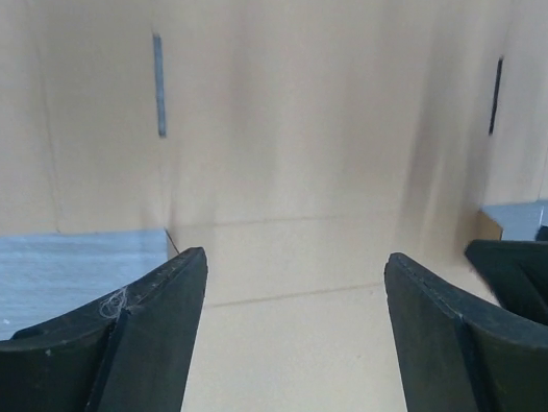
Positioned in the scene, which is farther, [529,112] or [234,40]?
[529,112]

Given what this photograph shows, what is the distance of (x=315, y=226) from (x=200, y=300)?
0.552 feet

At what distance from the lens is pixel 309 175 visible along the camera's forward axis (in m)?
0.293

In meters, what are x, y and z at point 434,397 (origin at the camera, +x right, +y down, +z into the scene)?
(0.038, 0.045, 0.093)

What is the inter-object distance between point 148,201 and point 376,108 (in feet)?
0.564

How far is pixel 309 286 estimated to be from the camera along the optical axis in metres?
0.316

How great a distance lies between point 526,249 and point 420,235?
0.390 feet

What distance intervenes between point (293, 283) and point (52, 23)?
225 mm

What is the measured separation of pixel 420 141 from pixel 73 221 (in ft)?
0.821

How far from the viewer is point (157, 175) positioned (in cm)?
26.7

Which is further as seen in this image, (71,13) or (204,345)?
(204,345)

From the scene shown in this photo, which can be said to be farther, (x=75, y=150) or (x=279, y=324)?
(x=279, y=324)

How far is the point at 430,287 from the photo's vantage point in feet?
0.335

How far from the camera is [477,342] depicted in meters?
0.071

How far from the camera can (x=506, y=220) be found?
35.2cm

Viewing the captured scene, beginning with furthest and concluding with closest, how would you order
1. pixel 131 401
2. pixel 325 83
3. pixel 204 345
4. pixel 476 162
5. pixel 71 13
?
1. pixel 476 162
2. pixel 204 345
3. pixel 325 83
4. pixel 71 13
5. pixel 131 401

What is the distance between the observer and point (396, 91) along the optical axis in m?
0.294

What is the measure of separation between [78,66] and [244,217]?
13.6cm

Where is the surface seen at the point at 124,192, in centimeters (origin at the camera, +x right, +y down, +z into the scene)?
(-9.4, -0.9, 26.4)

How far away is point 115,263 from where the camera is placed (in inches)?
10.78

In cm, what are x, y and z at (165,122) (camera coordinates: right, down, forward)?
(-6.8, -5.2, 26.0)

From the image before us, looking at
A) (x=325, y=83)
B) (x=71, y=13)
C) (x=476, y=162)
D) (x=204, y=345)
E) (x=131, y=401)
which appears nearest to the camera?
(x=131, y=401)

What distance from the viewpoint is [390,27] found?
11.07 inches
